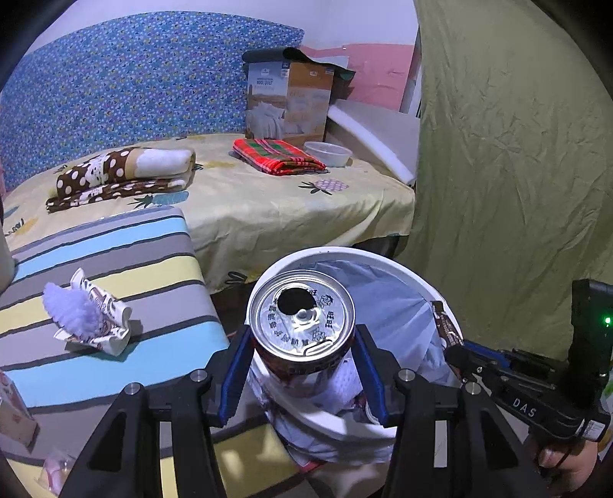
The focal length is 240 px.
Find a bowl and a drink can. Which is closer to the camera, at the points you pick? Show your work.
Bowl: pixel (335, 156), depth ≈ 97.8 cm
Drink can: pixel (301, 315), depth ≈ 10.7 cm
Compare the depths: 10.7 < 97.8
Answer: drink can
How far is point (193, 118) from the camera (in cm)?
102.9
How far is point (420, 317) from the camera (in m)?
0.29
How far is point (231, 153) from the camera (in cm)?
92.2
